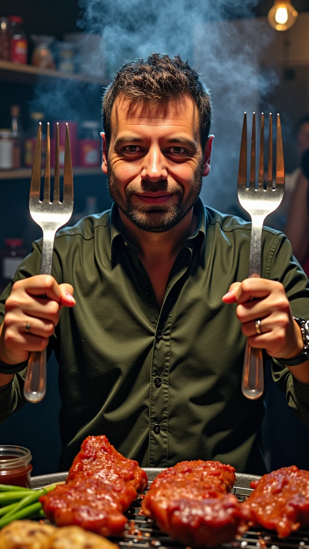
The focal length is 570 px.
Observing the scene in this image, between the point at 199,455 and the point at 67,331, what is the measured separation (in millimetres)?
521

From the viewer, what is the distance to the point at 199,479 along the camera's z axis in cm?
104

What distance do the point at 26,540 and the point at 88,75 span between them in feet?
11.2

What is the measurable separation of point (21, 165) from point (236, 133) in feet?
5.14

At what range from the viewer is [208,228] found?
6.02 ft

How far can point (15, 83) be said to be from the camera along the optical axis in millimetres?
3521

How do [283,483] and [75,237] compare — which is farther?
[75,237]

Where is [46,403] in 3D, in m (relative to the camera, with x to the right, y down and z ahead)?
(-0.48, 0.57, 2.51)

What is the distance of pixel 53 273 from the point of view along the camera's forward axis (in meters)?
1.78

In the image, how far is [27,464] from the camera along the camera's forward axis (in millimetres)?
1159

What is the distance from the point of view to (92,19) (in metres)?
3.84

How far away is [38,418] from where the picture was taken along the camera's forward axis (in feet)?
8.23

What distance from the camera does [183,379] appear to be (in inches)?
63.5

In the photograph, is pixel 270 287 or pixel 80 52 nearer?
pixel 270 287

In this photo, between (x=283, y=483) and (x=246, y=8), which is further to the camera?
(x=246, y=8)

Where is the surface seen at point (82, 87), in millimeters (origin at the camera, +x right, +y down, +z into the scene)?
(-513, -1327, 4020)

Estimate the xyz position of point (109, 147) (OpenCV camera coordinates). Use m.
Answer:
(-0.14, -0.38, 1.71)

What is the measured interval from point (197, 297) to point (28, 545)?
97 cm

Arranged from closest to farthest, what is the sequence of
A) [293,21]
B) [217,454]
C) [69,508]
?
1. [69,508]
2. [217,454]
3. [293,21]

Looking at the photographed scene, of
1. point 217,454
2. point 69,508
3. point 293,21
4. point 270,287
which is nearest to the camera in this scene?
point 69,508

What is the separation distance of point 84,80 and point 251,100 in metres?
1.12

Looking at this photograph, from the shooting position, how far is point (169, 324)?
1.63 m

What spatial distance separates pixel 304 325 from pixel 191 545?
59 cm
